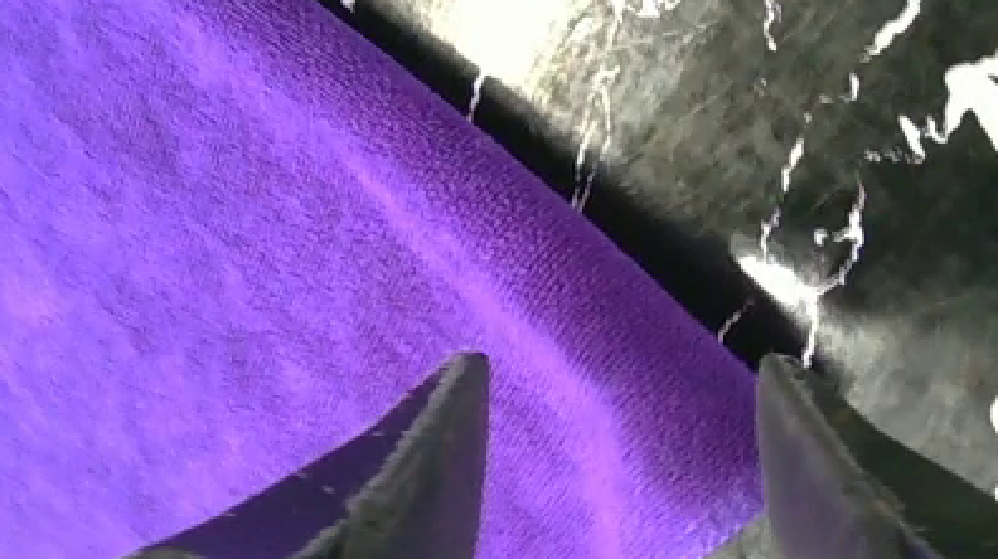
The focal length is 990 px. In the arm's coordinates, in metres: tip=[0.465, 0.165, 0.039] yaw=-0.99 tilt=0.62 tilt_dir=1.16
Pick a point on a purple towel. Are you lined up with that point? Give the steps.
Purple towel: pixel (149, 232)
Going straight down, the gripper lands at: (650, 338)
Gap right in the picture ≈ -0.119 m
Gap up in the picture ≈ -0.001 m
Picture right, in the arm's axes = (cos(yaw), sin(yaw)) = (cos(-0.99), sin(-0.99)) = (0.549, -0.836)
Picture up, in the arm's axes = (-sin(yaw), cos(yaw)) = (0.836, 0.549)
Move = gap right × picture right + gap up × picture up = -0.119 × (0.549, -0.836) + (-0.001) × (0.836, 0.549) = (-0.066, 0.099) m
Goal = tip + move = (0.465, 0.165) + (-0.066, 0.099) = (0.399, 0.264) m
Length of the move = √((-0.066)² + 0.099²) = 0.119 m
Lined up (within 0.02 m)? 0.119 ≥ 0.02, so no
